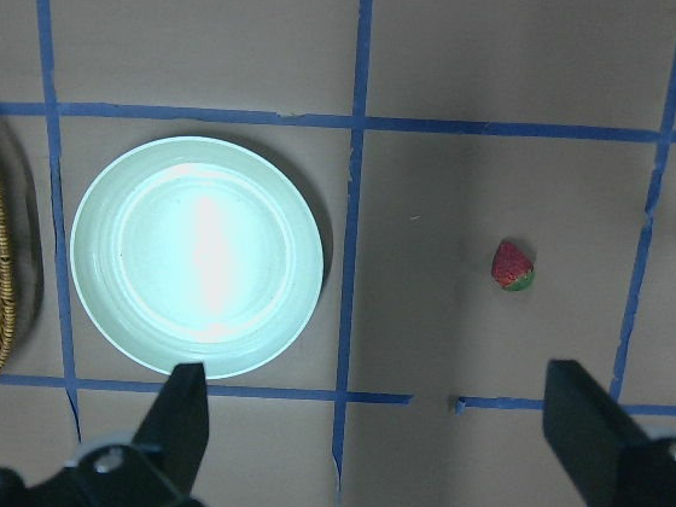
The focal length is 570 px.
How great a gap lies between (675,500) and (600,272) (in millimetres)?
413

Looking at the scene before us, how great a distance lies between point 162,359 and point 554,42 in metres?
0.396

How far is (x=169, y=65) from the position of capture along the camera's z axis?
0.423 metres

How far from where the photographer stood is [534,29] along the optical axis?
41.5 cm

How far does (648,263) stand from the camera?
46.5 centimetres

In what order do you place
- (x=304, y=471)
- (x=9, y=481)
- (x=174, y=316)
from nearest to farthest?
(x=9, y=481)
(x=174, y=316)
(x=304, y=471)

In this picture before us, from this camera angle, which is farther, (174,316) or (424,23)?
(174,316)

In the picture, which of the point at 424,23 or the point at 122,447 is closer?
the point at 122,447

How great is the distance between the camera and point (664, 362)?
49.0cm

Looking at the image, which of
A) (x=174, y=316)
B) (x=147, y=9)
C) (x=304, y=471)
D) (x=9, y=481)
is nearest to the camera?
(x=9, y=481)

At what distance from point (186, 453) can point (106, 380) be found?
413 mm

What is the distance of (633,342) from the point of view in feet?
1.591

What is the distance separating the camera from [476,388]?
1.630 ft

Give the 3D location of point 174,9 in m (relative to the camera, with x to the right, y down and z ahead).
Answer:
(-0.121, -0.181, 0.412)

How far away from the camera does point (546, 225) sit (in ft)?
1.497

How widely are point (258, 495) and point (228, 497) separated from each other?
2.8 centimetres

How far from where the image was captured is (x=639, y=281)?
1.541 feet

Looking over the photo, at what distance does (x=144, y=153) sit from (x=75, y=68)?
0.084 meters

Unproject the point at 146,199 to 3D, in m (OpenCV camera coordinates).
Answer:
(-0.151, -0.043, 0.445)

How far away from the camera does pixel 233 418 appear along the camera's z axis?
506mm

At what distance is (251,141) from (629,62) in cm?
29.3

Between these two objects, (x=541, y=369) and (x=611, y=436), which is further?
(x=541, y=369)

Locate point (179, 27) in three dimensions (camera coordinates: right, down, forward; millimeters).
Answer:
(-118, -169, 416)
